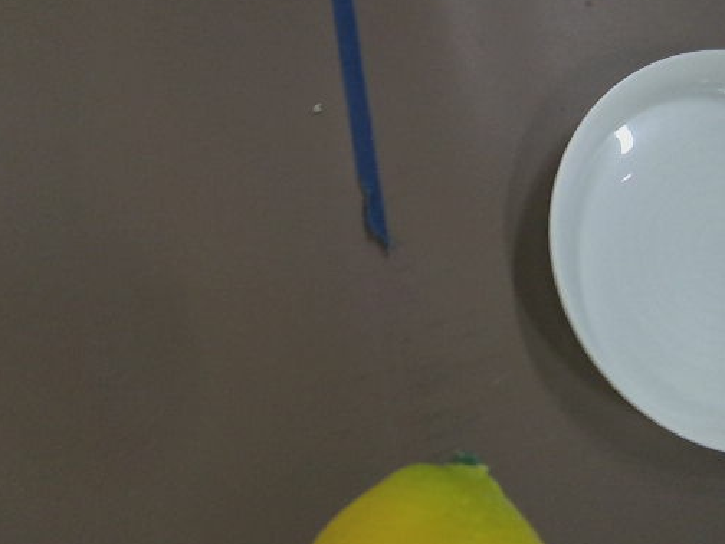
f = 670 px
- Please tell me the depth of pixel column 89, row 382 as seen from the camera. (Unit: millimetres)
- 281 millimetres
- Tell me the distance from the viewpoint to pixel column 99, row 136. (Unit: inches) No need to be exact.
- 12 inches
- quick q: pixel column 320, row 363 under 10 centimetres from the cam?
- no
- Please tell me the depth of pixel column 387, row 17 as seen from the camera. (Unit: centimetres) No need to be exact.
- 32 centimetres
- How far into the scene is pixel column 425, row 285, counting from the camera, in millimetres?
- 303 millimetres
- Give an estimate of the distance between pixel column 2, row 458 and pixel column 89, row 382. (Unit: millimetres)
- 46 millimetres
